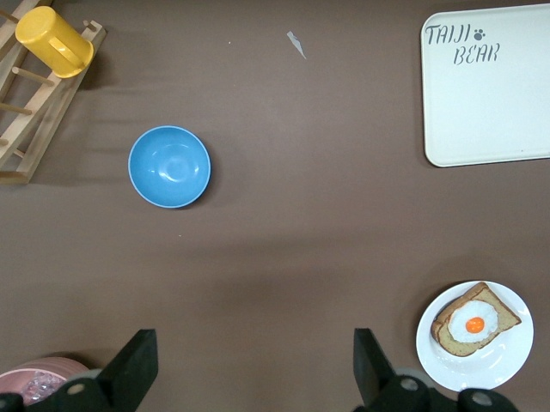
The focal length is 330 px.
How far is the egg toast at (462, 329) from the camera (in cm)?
60.2
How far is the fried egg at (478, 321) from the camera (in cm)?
59.8
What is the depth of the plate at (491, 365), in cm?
64.3
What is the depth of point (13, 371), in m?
0.554
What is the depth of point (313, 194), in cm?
61.0
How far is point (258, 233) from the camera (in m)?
0.616
